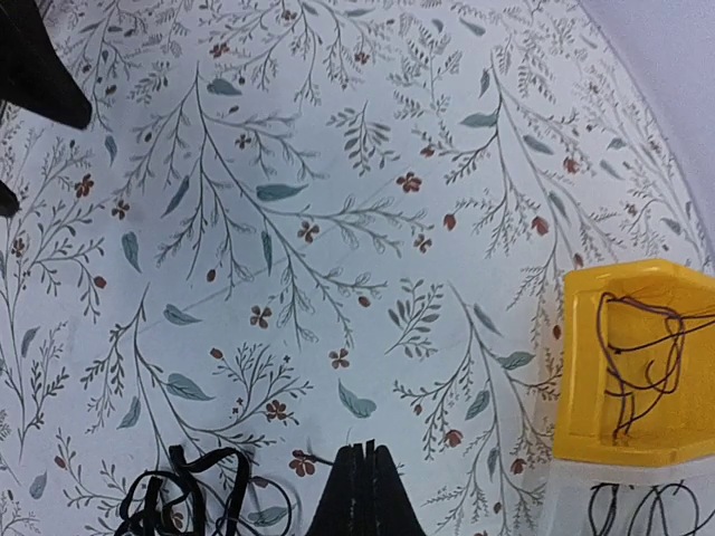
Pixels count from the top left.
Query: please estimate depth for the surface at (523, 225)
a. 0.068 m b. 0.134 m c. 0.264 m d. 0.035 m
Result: c
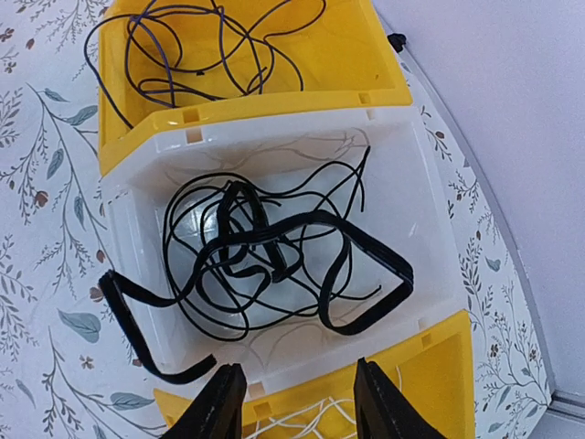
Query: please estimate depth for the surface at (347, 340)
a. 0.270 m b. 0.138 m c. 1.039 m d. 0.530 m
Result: b
